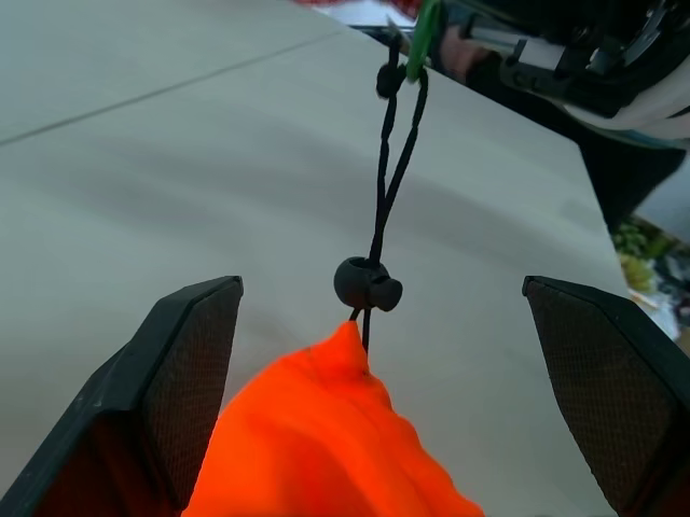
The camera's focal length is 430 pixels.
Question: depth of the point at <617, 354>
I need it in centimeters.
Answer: ~7cm

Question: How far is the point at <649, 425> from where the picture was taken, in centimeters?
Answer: ~6cm

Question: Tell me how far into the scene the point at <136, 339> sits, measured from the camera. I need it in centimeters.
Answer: ~7cm

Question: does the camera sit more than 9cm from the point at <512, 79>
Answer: yep

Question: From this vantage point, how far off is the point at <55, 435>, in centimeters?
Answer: ~6cm

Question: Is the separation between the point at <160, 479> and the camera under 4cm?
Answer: nope

